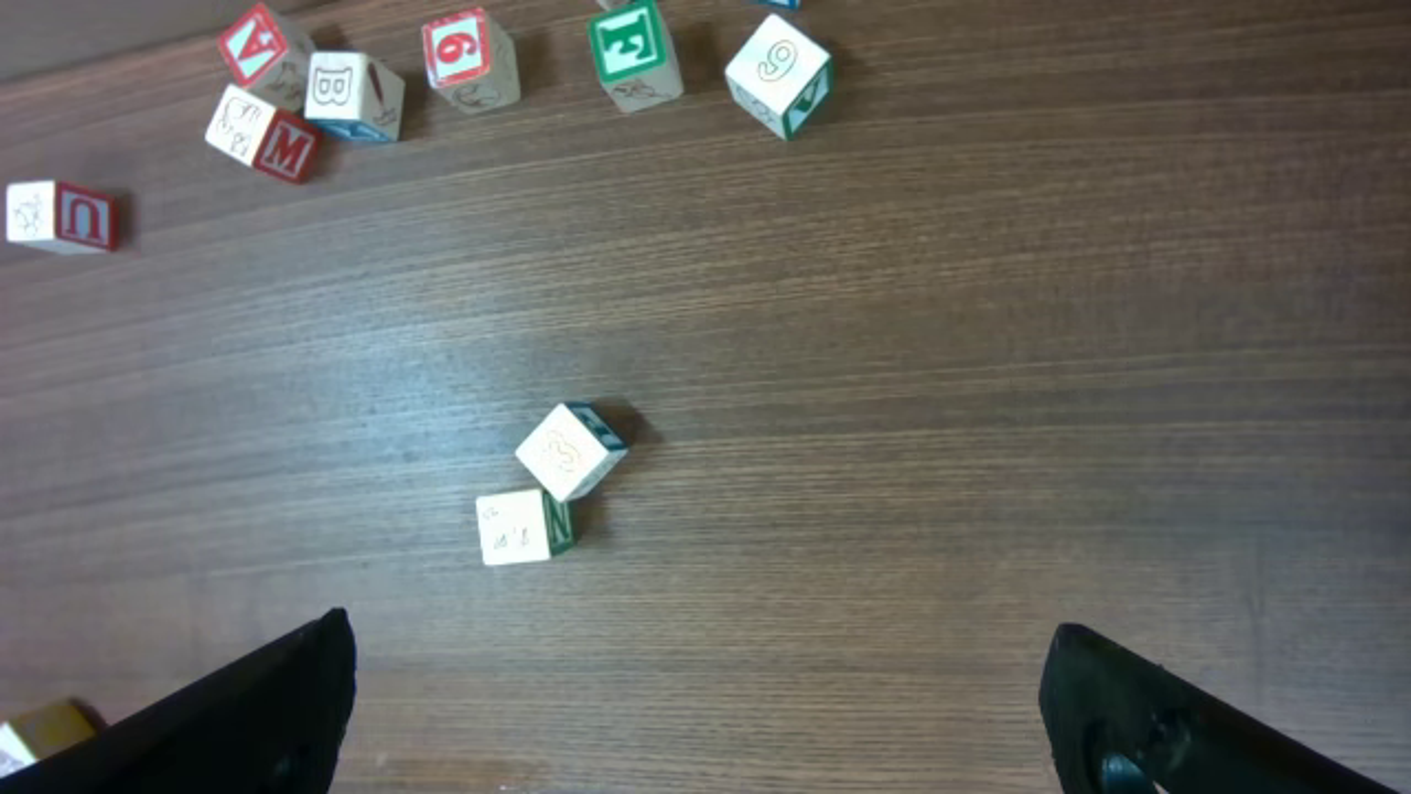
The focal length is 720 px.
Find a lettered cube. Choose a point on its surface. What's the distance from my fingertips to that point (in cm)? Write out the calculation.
Where the fingertips would meet: at (697, 658), depth ≈ 9.5 cm
Lettered cube: at (472, 67), depth ≈ 30.6 cm
Forward = object depth - fingertip depth = 30.6 - 9.5 = 21.1 cm
Right of the fingertips ≈ -9.7 cm
Down from the fingertips ≈ -17.6 cm
Straight-line distance = sqrt(forward^2 + right^2 + down^2) = sqrt(21.1^2 + (-9.7)^2 + (-17.6)^2) = 29.1 cm
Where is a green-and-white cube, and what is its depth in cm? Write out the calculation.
Position in the image: (629, 36)
Edge pixels: (596, 69), (671, 44)
Span in the image = sqrt((671 - 596)^2 + (69 - 44)^2) = 79 px
Physical span ≈ 3.3 cm
Depth = focal length * physical span / span in the image = 720 * 3.3 / 79 = 30.1 cm
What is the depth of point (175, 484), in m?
0.37
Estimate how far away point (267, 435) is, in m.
0.36
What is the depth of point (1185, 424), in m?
0.28
